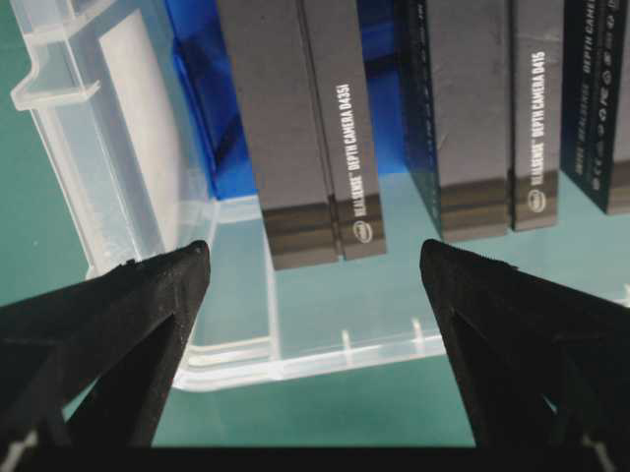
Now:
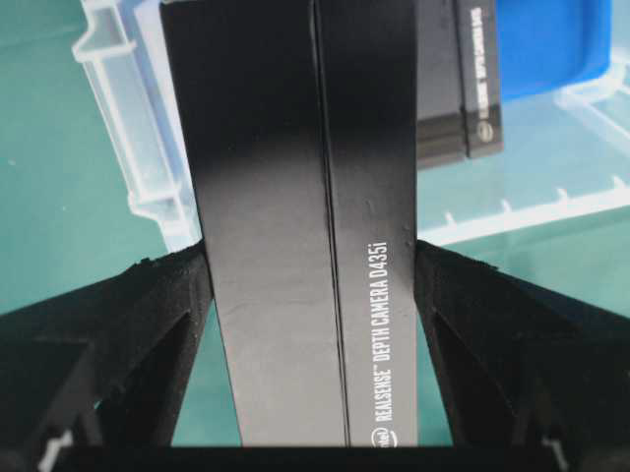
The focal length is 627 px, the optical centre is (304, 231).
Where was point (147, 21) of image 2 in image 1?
[116, 52]
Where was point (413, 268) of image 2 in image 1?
moved
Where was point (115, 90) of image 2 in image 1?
[68, 145]
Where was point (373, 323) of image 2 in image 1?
out of view
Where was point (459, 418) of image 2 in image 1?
on the gripper
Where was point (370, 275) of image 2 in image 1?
out of view
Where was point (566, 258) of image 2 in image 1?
hidden
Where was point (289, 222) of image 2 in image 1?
out of view
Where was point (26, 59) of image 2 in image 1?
out of view
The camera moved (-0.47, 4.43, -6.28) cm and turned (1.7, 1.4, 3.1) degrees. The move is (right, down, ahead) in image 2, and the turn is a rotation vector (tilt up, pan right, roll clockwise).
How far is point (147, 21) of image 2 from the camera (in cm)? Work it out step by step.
Same point in image 1: (116, 52)
Lens distortion: small
Without the rotation = (116, 52) rotated by (-1.7, -1.4, -3.1) degrees = (92, 81)
Parallax in y = 81 − 21 = 60 px
Pixels from centre = 81 − 231 = -150 px
Depth = (focal length × move down − pixels from centre × move ahead) ÷ parallax = (627 × 4.43 − (-150) × (-6.28)) ÷ 60 = (2777.61 − 942) ÷ 60 = 1835.61 ÷ 60 = 30.6 cm
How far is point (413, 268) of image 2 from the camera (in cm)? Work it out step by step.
Same point in image 1: it moved, so can't triangulate
Depth by eye ≈ 15.8 cm
